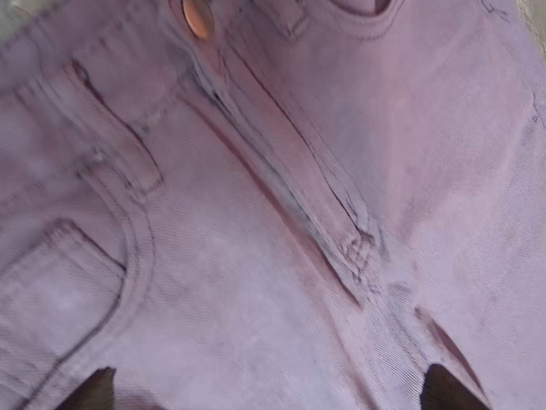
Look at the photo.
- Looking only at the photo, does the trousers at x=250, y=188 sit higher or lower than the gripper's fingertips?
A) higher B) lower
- A
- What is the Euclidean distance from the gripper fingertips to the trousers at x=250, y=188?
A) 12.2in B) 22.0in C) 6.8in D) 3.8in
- D
